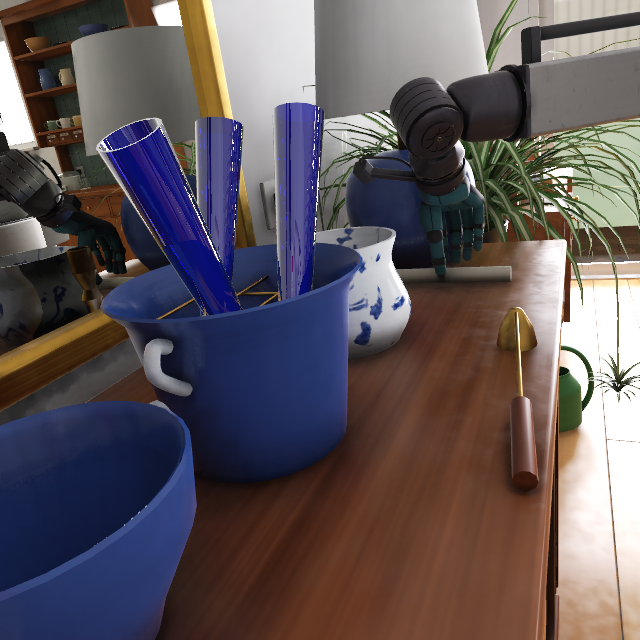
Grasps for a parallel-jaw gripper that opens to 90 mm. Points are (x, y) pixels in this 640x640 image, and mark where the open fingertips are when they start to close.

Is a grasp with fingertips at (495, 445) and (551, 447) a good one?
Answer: Yes

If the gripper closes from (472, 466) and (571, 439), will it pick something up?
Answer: Yes

